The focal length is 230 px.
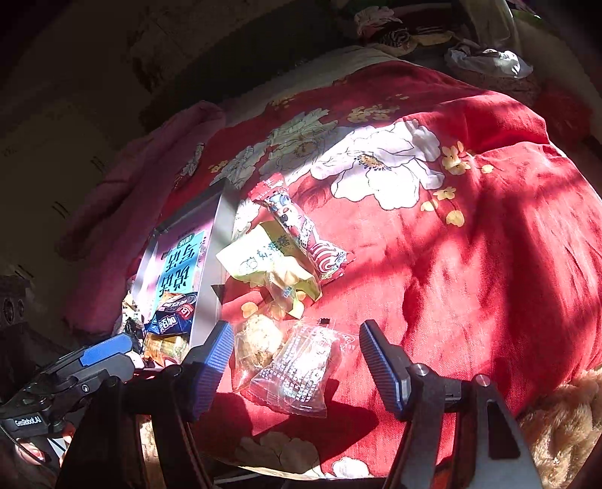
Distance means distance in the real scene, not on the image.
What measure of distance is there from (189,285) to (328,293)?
21.2 cm

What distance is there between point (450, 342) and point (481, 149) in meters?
0.221

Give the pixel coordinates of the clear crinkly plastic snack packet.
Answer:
[301, 371]

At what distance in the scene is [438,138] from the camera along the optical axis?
188 mm

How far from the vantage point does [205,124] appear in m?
0.812

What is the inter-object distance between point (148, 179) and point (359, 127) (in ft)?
2.422

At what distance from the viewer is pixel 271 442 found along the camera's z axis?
0.468ft

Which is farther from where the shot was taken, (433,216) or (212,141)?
(212,141)

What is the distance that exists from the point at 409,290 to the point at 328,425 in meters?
0.112

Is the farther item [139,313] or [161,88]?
[161,88]

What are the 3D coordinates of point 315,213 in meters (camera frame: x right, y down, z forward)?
(0.018, -0.051, 0.230)

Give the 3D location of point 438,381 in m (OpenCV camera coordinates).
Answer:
(0.050, 0.042, 0.063)

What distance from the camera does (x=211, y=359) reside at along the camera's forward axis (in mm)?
86

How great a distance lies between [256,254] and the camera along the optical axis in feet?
0.696

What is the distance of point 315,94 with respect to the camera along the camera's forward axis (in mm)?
485

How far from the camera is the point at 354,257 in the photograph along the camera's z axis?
0.193 metres

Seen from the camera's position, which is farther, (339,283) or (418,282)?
(339,283)

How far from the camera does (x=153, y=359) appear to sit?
0.239 metres
